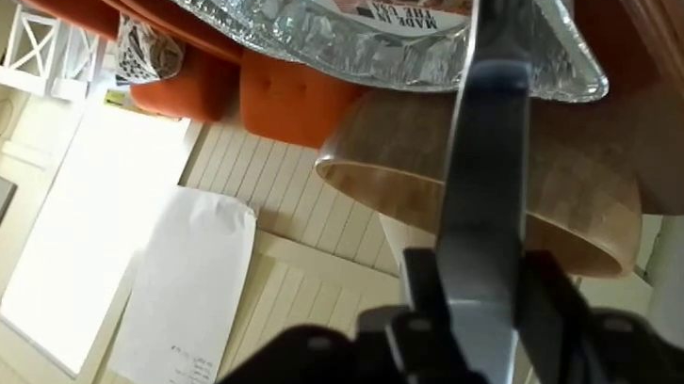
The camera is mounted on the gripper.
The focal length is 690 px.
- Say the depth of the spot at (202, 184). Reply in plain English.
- The camera is 8.7 feet from the spot at (202, 184).
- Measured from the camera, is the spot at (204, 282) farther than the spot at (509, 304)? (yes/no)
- Yes
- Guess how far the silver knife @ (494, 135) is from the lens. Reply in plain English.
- Somewhere near 0.6 feet.
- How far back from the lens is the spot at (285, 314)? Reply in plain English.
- Close to 7.1 feet.
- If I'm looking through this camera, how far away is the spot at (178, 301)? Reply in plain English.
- Its depth is about 8.1 feet.
